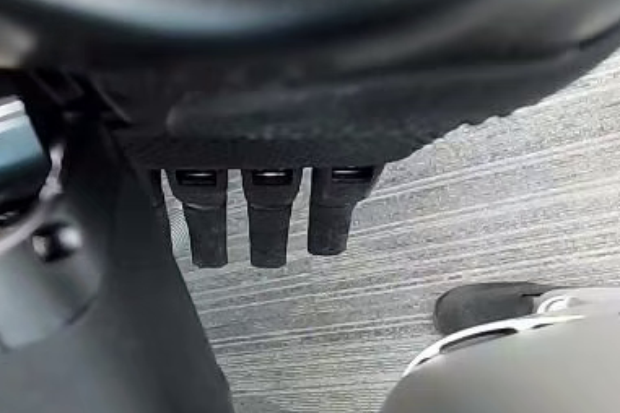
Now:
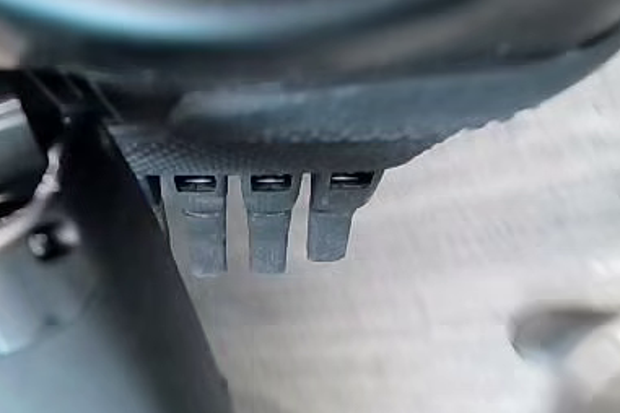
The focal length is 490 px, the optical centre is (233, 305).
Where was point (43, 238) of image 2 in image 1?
on the gripper
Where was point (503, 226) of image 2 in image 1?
[610, 232]
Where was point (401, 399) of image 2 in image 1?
out of view
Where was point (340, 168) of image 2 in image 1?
on the gripper
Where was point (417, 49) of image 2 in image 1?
on the gripper
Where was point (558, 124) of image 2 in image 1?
out of view
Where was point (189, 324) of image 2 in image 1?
on the gripper
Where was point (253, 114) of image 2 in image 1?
on the gripper
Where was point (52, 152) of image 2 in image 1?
on the gripper
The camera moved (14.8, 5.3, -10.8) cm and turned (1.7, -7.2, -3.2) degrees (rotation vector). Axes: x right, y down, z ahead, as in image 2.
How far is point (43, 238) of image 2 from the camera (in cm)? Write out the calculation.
Same point in image 1: it moves with the camera, so can't triangulate
Depth by eye ≈ 4.6 cm
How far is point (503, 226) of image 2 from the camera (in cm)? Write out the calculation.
Same point in image 1: (610, 232)
Lens distortion: small
Corrected for the turn = (610, 232) rotated by (-1.7, 7.2, 3.2) degrees = (721, 265)
Shift in x = 721 − 503 = 218 px
Pixels from centre = 721 − 233 = 488 px
Depth = (focal length × move right − pixels from centre × move ahead) ÷ shift = (490 × 14.8 − 488 × (-10.8)) ÷ 218 = (7252 − (-5270.4)) ÷ 218 = 12522.4 ÷ 218 = 57.4 cm
